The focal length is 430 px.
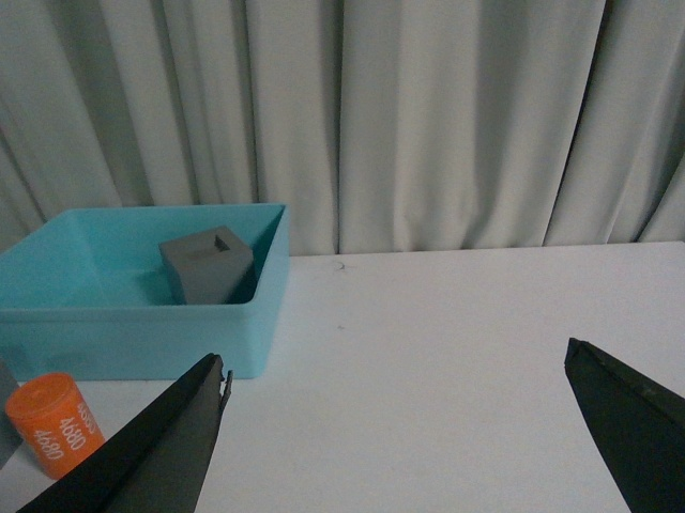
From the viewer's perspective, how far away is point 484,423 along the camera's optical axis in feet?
1.292

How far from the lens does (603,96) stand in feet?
1.713

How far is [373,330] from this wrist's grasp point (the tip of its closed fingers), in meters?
0.415

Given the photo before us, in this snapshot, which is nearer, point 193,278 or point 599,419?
point 599,419

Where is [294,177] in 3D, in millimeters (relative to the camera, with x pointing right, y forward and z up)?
(-65, 581, 114)

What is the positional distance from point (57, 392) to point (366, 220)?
0.425 meters

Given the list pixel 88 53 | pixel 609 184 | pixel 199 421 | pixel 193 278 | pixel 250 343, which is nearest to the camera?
pixel 199 421

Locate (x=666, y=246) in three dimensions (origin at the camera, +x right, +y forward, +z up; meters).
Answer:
(0.503, 0.657, 0.024)

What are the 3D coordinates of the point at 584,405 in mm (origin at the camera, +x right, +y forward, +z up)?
(54, 95, -32)

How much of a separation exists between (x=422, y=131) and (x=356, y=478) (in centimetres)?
41.9

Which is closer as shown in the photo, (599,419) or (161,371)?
(599,419)

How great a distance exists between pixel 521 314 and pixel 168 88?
0.514 meters

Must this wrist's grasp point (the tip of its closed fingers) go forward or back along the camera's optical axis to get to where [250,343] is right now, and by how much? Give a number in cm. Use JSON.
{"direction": "forward", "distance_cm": 31.3}

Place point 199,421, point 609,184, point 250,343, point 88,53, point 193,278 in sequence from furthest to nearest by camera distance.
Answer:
1. point 609,184
2. point 88,53
3. point 193,278
4. point 250,343
5. point 199,421

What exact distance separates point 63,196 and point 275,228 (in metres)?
0.299

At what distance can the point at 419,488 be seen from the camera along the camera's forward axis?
343 mm

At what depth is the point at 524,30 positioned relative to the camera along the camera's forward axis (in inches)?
19.20

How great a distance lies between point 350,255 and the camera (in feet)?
2.152

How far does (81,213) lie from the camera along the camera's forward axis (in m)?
0.582

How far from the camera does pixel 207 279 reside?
19.02 inches

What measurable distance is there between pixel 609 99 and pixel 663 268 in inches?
10.27

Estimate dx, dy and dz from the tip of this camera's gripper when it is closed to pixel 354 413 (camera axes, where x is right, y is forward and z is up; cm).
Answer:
(0.3, 30.7, -12.3)

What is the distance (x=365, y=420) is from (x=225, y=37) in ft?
1.430

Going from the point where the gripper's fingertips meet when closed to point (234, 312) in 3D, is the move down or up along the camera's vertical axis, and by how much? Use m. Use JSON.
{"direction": "down", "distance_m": 0.024}

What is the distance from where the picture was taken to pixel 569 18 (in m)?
0.473

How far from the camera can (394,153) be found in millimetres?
564

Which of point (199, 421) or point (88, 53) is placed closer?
point (199, 421)
